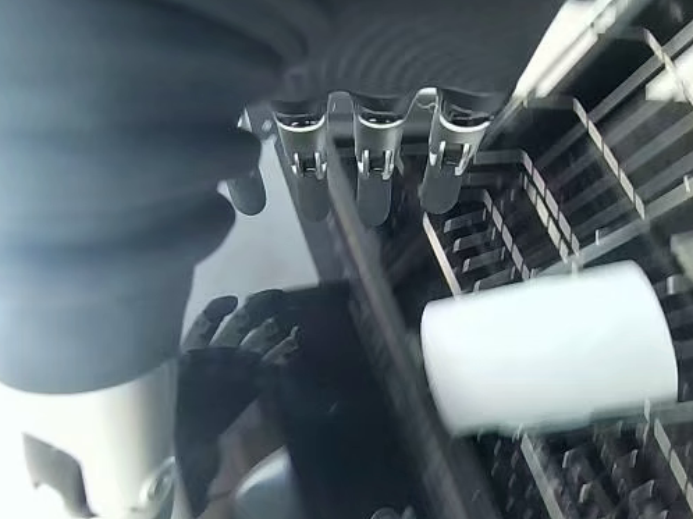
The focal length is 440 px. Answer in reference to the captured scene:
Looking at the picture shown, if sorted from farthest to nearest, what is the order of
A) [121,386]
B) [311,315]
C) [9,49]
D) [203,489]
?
[311,315] → [203,489] → [121,386] → [9,49]

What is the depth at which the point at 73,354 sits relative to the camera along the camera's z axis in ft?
0.198

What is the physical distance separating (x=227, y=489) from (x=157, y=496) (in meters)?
0.093

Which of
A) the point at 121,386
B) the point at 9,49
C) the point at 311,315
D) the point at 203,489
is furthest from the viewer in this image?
the point at 311,315

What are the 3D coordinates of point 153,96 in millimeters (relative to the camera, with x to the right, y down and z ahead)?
(-21, -18, 48)

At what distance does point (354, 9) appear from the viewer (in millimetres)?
63

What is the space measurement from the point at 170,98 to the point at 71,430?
0.054m

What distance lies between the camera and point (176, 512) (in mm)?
137

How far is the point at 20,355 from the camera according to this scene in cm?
5.9

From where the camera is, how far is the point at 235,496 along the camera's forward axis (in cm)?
16.4

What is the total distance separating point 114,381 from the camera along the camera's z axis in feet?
0.214

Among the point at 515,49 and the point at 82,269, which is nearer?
the point at 82,269

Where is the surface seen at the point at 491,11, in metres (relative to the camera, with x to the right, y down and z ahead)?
(0.022, -0.038, 0.070)

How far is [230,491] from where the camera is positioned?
0.164 m

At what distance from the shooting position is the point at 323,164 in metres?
0.150

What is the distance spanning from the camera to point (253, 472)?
0.564 feet

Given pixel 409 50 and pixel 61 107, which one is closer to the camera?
pixel 61 107

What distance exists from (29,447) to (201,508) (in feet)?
0.354

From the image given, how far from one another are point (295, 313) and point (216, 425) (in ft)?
0.218

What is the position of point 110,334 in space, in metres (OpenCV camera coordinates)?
(-0.033, 0.011, 0.061)

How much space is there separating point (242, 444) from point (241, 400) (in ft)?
0.059

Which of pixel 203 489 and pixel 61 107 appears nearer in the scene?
pixel 61 107
